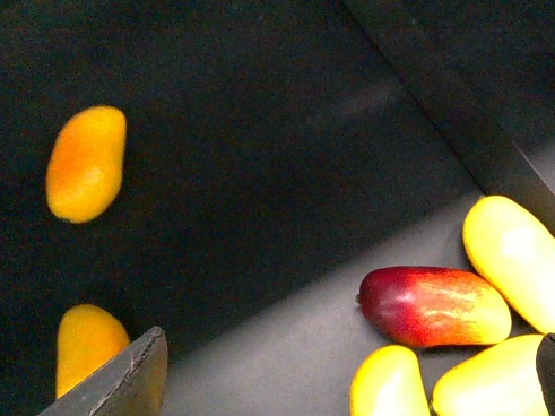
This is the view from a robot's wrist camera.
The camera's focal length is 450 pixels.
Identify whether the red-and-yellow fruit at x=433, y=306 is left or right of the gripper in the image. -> Right
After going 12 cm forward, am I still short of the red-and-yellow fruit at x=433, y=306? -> Yes
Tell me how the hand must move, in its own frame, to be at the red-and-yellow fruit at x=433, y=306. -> Right by 7.7 cm; down by 13.1 cm; forward by 18.3 cm
